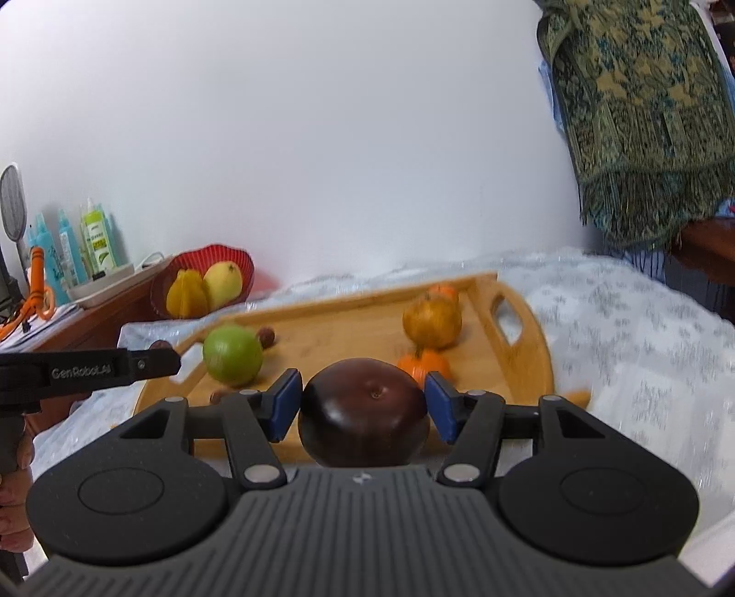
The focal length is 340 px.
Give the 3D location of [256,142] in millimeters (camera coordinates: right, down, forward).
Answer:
(-232, -325, 668)

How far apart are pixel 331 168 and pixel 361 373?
62.9cm

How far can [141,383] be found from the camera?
379 mm

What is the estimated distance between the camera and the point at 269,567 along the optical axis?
0.111 ft

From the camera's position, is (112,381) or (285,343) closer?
(112,381)

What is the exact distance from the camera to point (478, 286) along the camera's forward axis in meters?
0.387

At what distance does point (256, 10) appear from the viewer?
1.825 feet

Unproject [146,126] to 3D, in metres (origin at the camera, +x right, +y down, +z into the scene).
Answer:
(-0.546, -0.418, 0.662)

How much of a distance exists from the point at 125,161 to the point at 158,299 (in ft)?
1.443

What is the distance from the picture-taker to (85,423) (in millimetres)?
307

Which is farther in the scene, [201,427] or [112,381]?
[112,381]

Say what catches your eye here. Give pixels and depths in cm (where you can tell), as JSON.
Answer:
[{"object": "yellow-brown fruit", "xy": [432, 322], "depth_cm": 28.4}, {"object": "tangerine", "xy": [423, 363]}]

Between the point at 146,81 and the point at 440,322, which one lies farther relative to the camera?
the point at 146,81

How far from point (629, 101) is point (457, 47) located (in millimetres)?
376

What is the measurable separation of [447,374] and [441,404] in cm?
13.7

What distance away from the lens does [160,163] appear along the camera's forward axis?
695mm

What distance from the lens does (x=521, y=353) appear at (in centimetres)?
23.8

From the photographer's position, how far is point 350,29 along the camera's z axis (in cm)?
56.8
